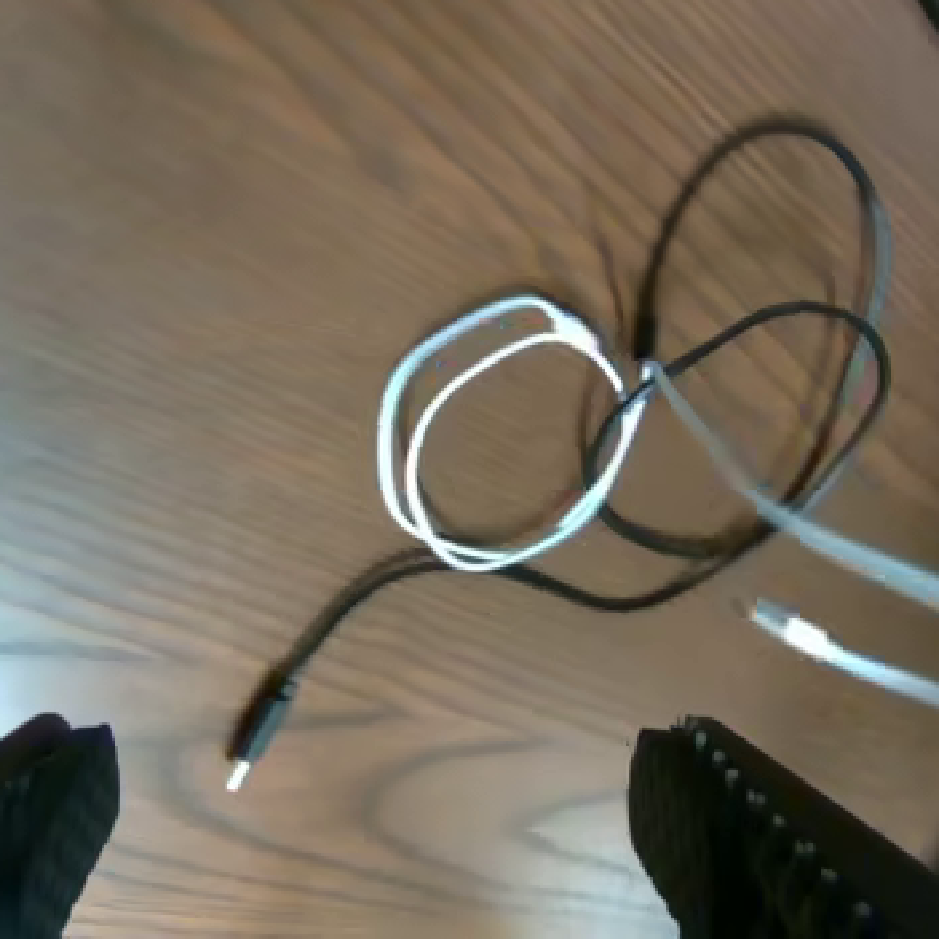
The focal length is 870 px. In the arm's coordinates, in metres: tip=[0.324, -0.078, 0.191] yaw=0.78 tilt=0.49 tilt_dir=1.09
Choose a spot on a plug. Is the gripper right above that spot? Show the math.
Plug: at (260, 739)
Going straight down, the gripper lands at: (75, 387)
Offset right in the image ~ 0.055 m
Offset up in the image ~ -0.143 m
Image right, in the arm's axes = (cos(yaw), sin(yaw)) = (cos(0.78), sin(0.78)) = (0.711, 0.703)
Image up, in the arm's axes = (-sin(yaw), cos(yaw)) = (-0.703, 0.711)
Move = offset right * image right + offset up * image up = 0.055 * (0.711, 0.703) + (-0.143) * (-0.703, 0.711) = (0.140, -0.063) m
Target = tip + move = (0.324, -0.078) + (0.140, -0.063) = (0.464, -0.141) m
Distance to move = sqrt(0.140**2 + (-0.063)**2) = 0.154 m
Lined up (within 0.02 m)? 0.154 >= 0.02, so no
